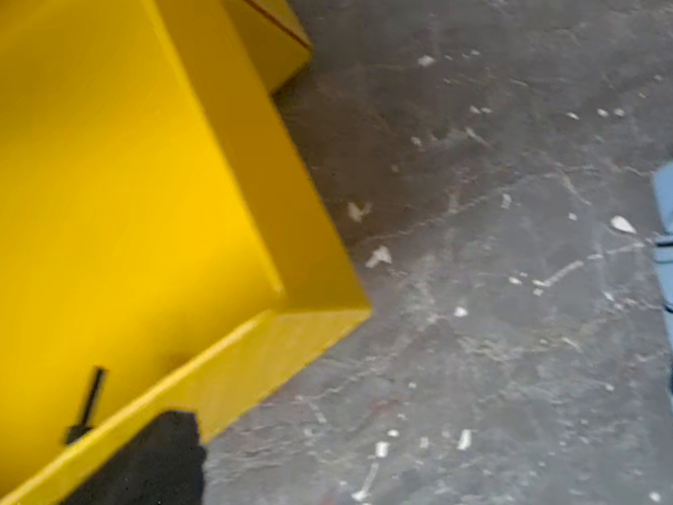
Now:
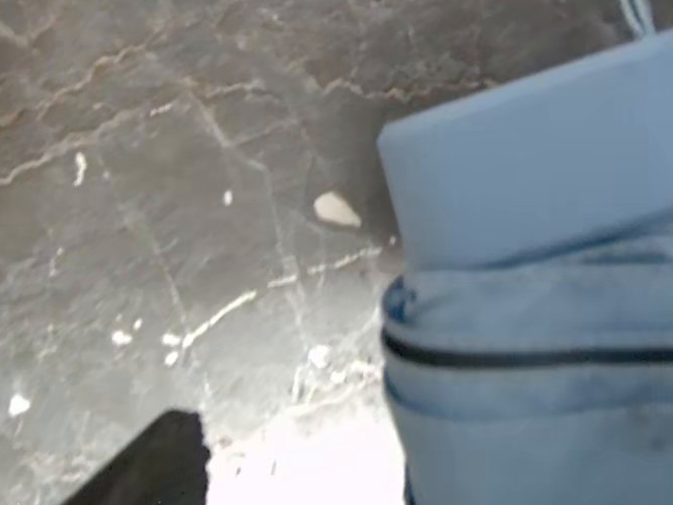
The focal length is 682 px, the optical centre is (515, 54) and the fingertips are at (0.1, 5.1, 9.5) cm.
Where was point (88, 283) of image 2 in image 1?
[503, 253]
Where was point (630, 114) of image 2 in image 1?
out of view
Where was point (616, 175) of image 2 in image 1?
out of view
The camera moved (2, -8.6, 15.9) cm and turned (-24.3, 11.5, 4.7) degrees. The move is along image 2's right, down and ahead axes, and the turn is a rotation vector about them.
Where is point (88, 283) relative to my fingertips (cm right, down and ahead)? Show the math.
Same point in image 1: (503, 253)
Lens distortion: small
Corrected for the turn = (503, 253) rotated by (24.3, -11.5, -4.7) degrees = (369, -36)
Shift in y = -36 − 283 = -319 px
Pixels from centre = -36 − 54 = -90 px
Depth = (focal length × move down − pixels from centre × move ahead) ÷ shift = (682 × (-8.6) − (-90) × 15.9) ÷ (-319) = (-5865.2 − (-1431)) ÷ (-319) = -4434.2 ÷ (-319) = 13.9 cm
Right of the camera ≈ -8.7 cm
Down from the camera ≈ 4.4 cm
Offset = (right, down, depth) − fingertips = (-8.7, 4.4, 13.9) − (0.1, 5.1, 9.5) = (-8.8, -0.7, 4.4) cm
Between the fingers? no
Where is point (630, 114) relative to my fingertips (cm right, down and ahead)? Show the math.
Same point in image 1: out of view, so can't triangulate
Depth ≈ 9.7 cm
Right of the camera = (x − centre x) × depth ÷ focal length = (630 − 515) × 9.7 ÷ 682 = 1.6 cm
Down from the camera = (y − centre y) × depth ÷ focal length = (114 − 54) × 9.7 ÷ 682 = 0.9 cm
Offset = (right, down, depth) − fingertips = (1.6, 0.9, 9.7) − (0.1, 5.1, 9.5) = (1.5, -4.2, 0.2) cm
Between the fingers? no
